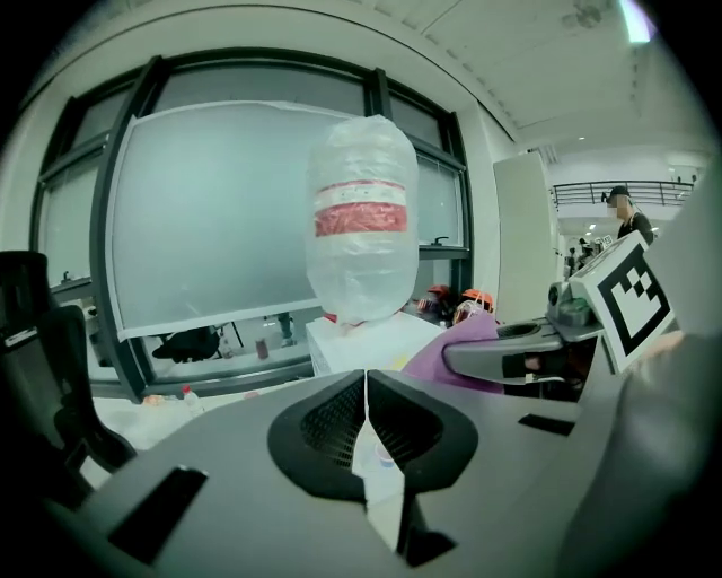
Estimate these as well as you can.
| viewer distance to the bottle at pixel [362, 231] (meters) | 0.294 |
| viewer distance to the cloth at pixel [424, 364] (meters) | 0.151 |
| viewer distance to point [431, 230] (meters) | 1.227 |
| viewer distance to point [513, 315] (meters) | 1.094 |
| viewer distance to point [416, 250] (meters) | 0.384 |
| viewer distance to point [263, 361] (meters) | 0.937 |
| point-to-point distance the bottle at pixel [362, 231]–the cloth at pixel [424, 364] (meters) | 0.233 |
